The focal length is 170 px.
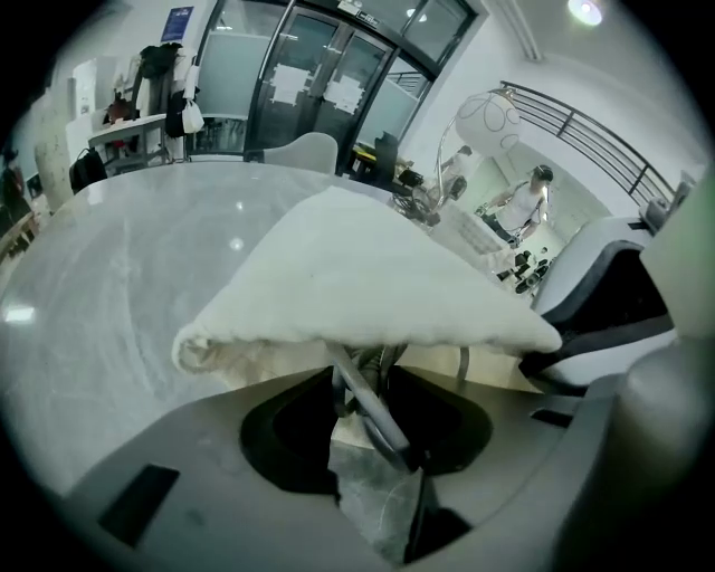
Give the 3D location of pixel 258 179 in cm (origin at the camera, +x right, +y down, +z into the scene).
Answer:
(-20.6, -21.3, 27.4)

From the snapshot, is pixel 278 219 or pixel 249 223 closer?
pixel 249 223

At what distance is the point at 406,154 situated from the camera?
2.608 m

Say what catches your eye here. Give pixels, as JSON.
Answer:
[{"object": "raised cloth", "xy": [359, 268]}, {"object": "grey cord", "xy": [363, 394]}]

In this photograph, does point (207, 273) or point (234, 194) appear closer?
point (207, 273)

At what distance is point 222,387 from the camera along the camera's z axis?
8.7cm

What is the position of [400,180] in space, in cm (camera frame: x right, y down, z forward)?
(63.2, -173.9, 248.9)

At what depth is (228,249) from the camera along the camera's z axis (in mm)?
156

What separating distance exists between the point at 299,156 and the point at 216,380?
1150 millimetres

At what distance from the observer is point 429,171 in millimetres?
3078

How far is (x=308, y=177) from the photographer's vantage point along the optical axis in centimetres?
36.6

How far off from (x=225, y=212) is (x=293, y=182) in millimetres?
183

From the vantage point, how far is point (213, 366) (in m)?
0.090

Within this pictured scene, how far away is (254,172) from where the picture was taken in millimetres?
286

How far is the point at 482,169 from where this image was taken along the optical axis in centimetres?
335.9

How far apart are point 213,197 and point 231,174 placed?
0.347 feet

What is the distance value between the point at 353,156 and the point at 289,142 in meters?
1.115

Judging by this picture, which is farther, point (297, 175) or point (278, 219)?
point (297, 175)
